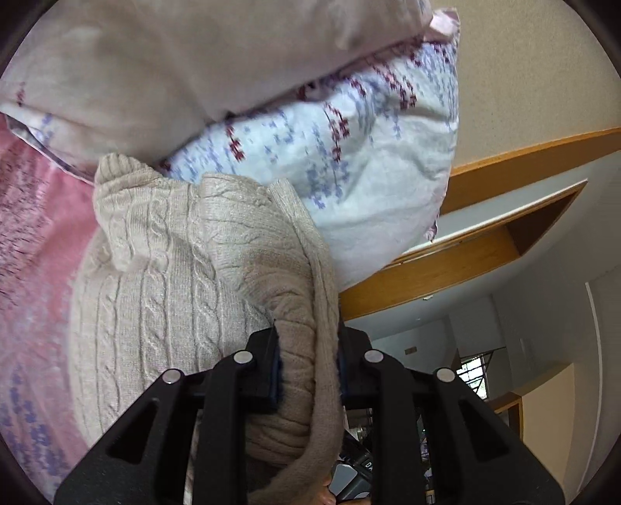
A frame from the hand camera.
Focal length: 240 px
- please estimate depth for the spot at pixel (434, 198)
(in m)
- Maybe 0.345 m.
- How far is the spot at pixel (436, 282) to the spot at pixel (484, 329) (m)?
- The distance is about 3.626 m.
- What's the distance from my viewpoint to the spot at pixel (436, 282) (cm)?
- Around 153.6 cm.
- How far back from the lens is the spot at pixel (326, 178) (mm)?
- Maybe 226 mm.
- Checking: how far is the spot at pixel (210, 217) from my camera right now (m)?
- Its depth is about 0.120 m.
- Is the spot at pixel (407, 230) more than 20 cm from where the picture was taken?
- yep
